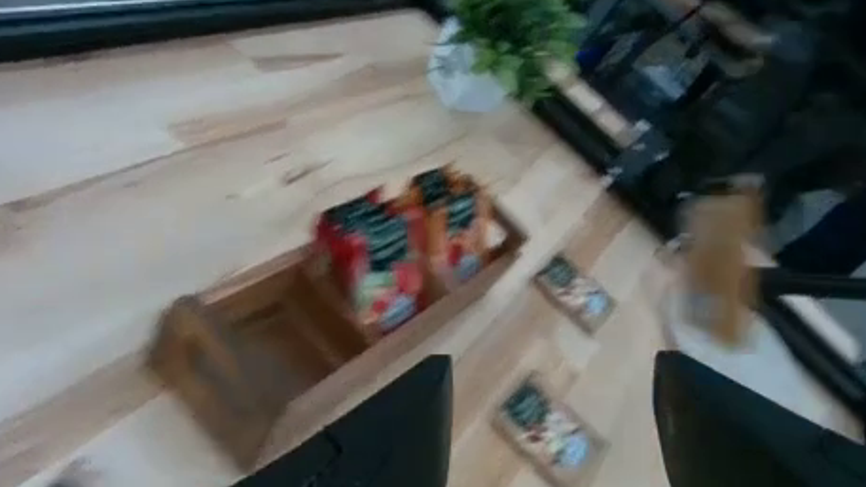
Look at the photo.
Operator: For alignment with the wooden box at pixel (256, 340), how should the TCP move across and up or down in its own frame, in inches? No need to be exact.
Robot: 6 in to the left, 4 in down
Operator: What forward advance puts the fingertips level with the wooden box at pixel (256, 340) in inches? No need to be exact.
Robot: 8 in
